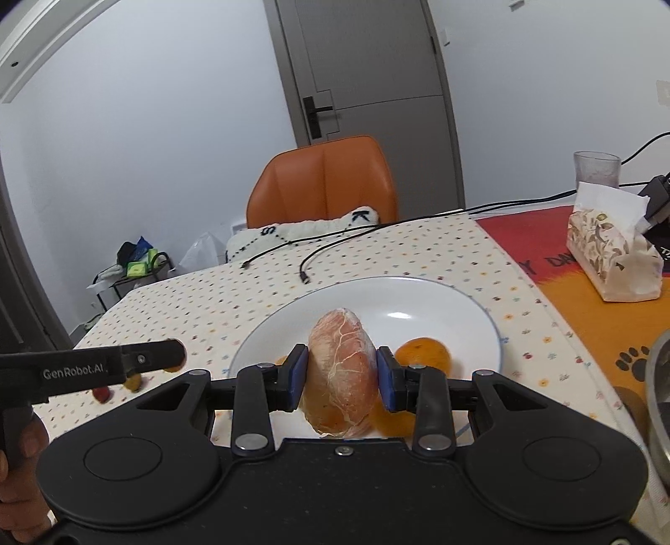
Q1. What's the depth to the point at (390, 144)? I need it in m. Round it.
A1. 1.6

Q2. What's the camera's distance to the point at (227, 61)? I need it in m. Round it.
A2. 1.3

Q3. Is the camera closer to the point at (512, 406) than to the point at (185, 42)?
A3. yes

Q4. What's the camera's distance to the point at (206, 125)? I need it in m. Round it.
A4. 1.5

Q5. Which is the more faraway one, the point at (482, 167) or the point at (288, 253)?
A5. point at (482, 167)

